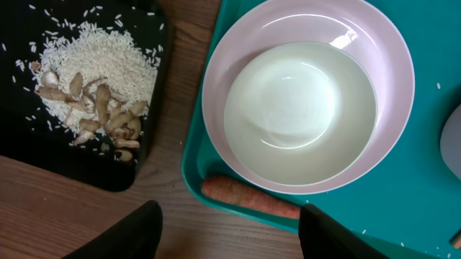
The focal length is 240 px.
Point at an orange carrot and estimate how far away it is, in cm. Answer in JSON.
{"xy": [248, 200], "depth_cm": 24.3}
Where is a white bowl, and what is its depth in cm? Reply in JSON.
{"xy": [302, 108], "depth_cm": 22.6}
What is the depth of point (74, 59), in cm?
23.1
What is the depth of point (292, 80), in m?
0.219
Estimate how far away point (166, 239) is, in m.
0.302
